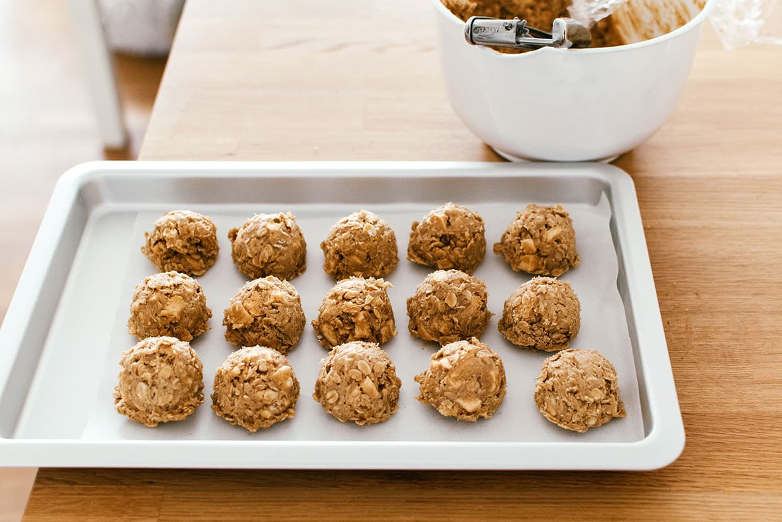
- the parchment paper len: 334 millimetres
- depth reading for the raw cookie dough @ (577, 391): 727 millimetres
- the cookie dough ball @ (463, 380) width estimate: 51 millimetres
- the raw cookie dough @ (577, 391) aperture needed: 49 millimetres
